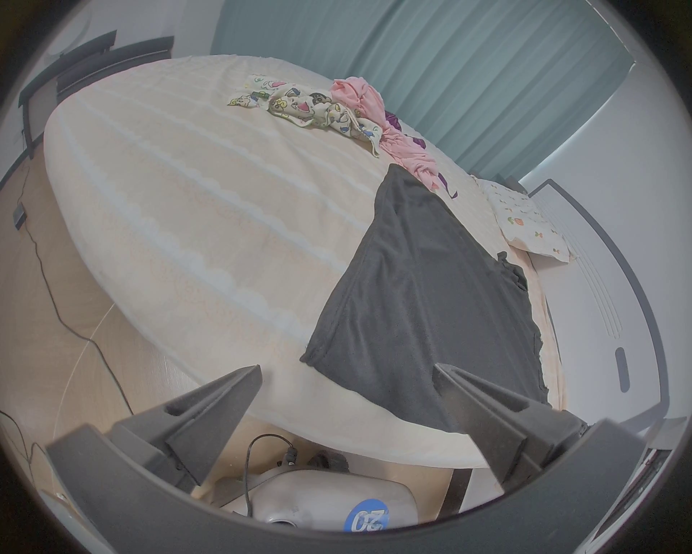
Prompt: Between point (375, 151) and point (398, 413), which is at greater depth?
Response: point (375, 151)

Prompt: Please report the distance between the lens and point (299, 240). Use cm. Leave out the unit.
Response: 17.8

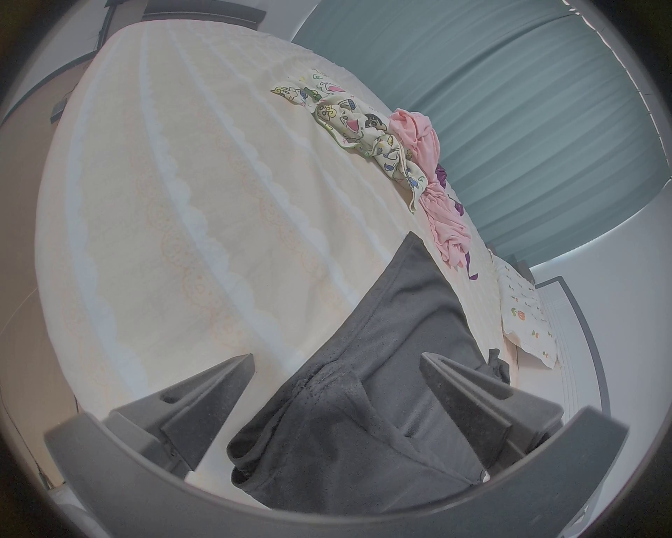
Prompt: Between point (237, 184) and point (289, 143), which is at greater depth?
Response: point (289, 143)

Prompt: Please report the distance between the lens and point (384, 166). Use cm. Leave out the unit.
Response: 30.1

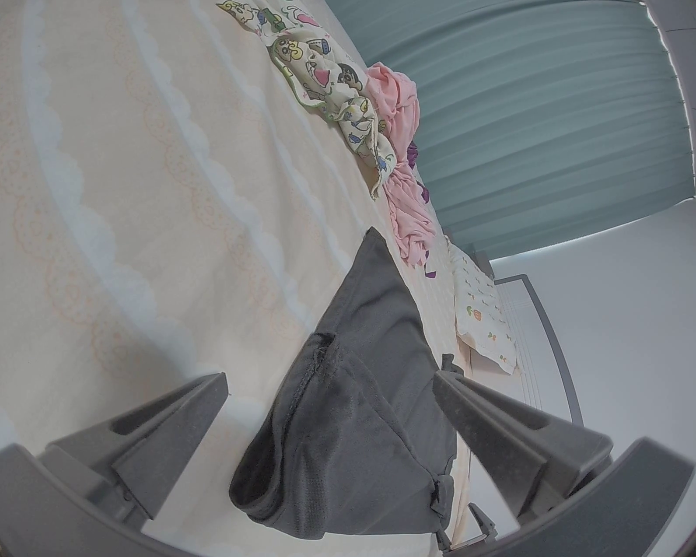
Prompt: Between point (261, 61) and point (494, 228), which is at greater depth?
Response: point (494, 228)

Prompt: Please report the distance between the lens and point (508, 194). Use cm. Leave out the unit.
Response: 132.3

